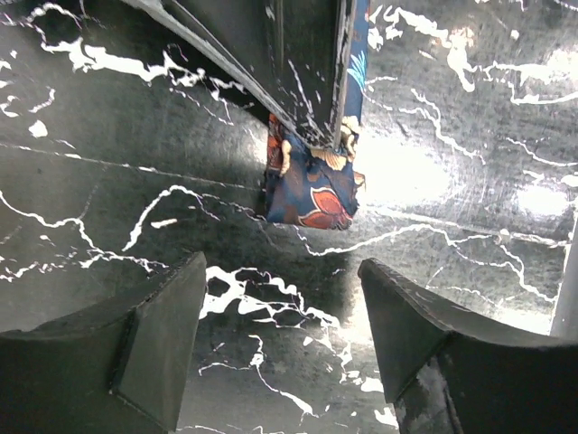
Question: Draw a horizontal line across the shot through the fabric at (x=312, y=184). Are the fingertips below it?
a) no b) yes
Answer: b

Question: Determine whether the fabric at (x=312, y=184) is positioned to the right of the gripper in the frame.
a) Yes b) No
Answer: a

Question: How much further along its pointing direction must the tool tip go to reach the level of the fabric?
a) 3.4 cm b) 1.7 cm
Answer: b

